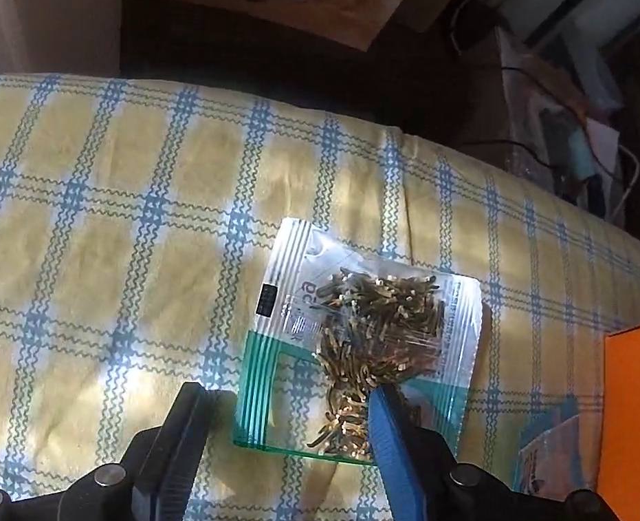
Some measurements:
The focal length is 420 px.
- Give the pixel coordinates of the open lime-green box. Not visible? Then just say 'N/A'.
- N/A
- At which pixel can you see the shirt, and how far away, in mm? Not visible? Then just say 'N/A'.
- N/A
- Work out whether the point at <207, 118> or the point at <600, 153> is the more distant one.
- Comparing the point at <207, 118> with the point at <600, 153>, the object at greater depth is the point at <600, 153>.
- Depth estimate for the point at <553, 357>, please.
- The distance between the lens and the point at <553, 357> is 184mm.
